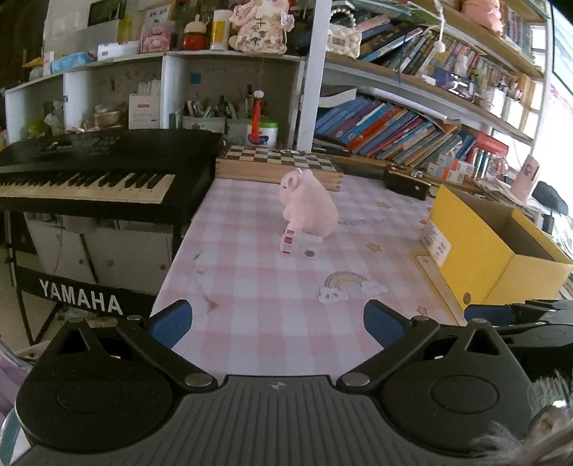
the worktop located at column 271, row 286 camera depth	31.9 cm
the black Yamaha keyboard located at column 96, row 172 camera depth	51.2 cm
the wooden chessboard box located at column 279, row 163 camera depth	58.0 cm
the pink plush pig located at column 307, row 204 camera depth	38.0 cm
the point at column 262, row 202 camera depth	50.7 cm
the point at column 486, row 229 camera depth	28.4 cm
